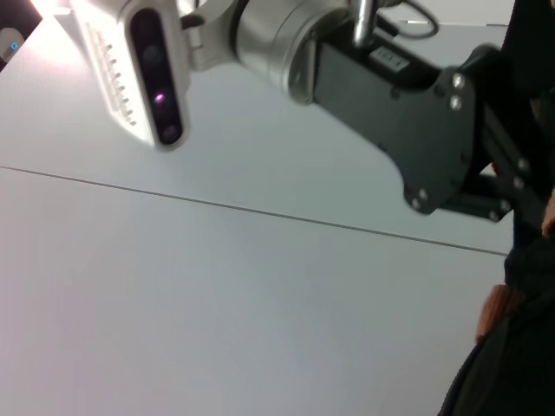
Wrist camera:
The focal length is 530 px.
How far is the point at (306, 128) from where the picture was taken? ~74.3 cm
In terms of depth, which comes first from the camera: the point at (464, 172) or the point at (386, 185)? The point at (464, 172)
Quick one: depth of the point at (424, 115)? ~28.5 cm
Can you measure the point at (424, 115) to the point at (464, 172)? ~3.7 cm
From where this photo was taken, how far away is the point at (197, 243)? ~68.2 cm
